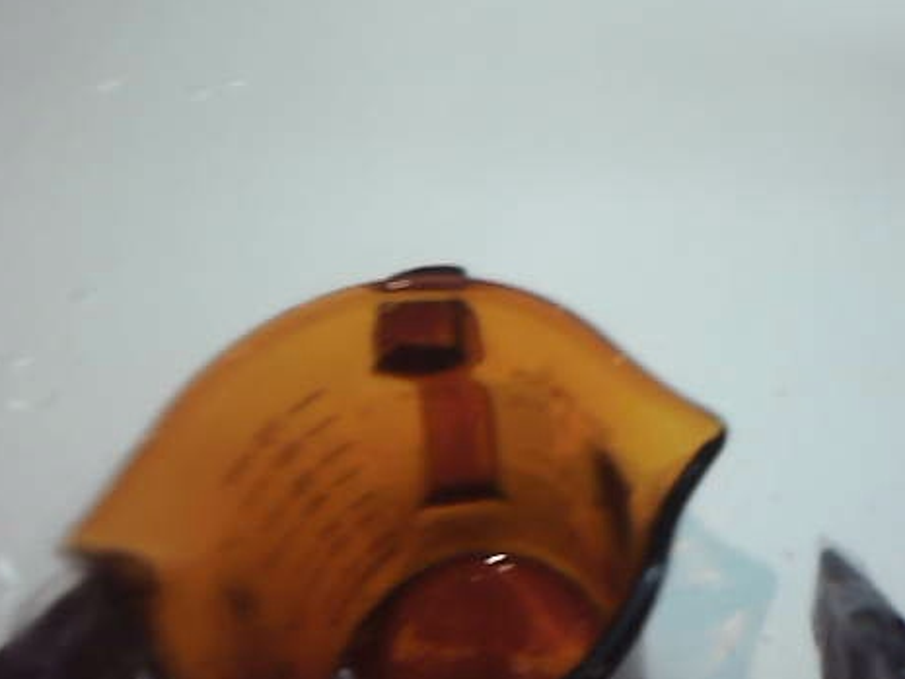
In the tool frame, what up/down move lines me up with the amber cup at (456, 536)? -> 2.8 centimetres down
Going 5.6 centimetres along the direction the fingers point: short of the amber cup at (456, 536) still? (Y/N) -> N
